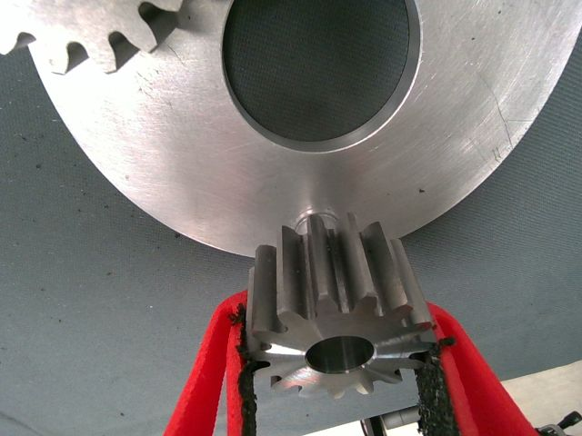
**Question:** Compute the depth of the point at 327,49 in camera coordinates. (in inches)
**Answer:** The depth is 3.6 in.

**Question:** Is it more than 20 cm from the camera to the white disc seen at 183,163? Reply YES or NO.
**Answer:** NO

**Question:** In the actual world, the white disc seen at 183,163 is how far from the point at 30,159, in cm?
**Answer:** ~4.4 cm

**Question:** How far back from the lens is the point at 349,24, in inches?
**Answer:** It's roughly 3.5 in from the lens.

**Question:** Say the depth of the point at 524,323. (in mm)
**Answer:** I'd say 186 mm.

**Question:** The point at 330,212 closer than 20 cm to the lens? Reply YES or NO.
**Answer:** YES

